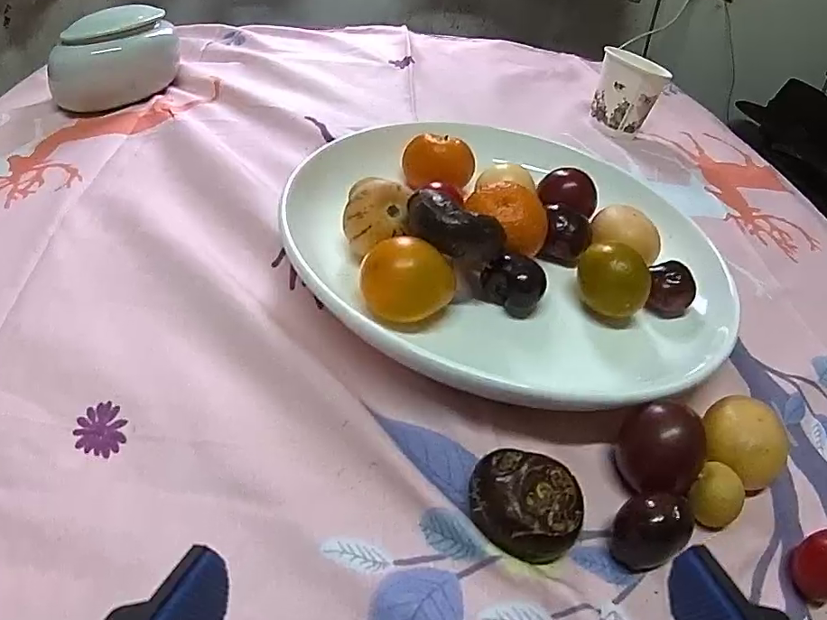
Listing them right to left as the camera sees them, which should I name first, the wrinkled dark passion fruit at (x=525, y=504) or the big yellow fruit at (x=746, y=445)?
the big yellow fruit
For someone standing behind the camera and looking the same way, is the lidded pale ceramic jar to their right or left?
left
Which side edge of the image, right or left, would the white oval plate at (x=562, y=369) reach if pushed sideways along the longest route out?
left
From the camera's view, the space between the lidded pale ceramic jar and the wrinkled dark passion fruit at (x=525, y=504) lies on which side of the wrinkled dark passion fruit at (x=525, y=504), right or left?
left
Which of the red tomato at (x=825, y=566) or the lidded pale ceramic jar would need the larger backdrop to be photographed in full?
the lidded pale ceramic jar
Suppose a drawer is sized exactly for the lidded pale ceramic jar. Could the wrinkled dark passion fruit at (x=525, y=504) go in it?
yes
